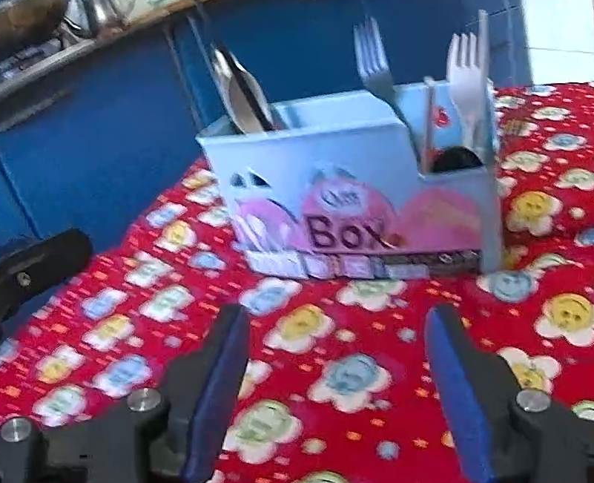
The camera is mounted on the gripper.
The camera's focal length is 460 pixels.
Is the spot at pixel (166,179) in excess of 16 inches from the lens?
Yes.

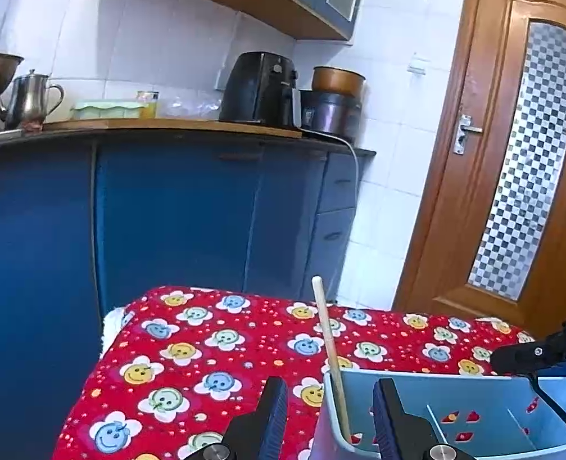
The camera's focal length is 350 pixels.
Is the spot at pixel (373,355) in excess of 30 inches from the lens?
No.

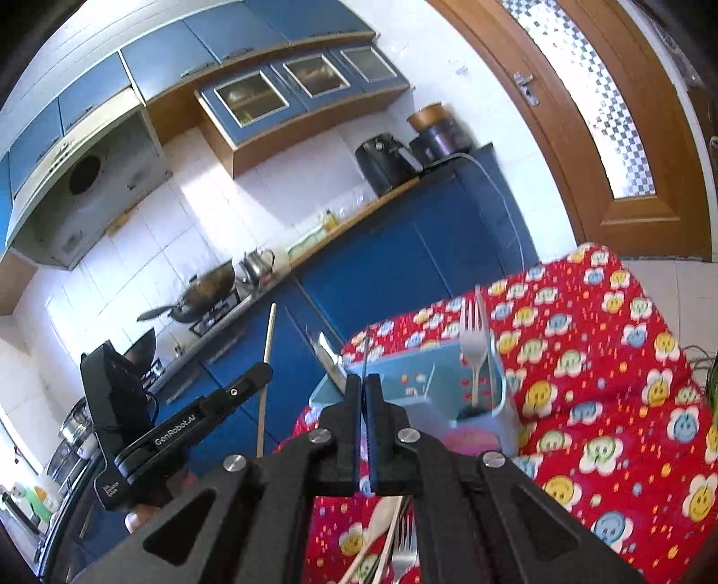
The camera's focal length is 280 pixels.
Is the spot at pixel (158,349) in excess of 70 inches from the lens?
No.

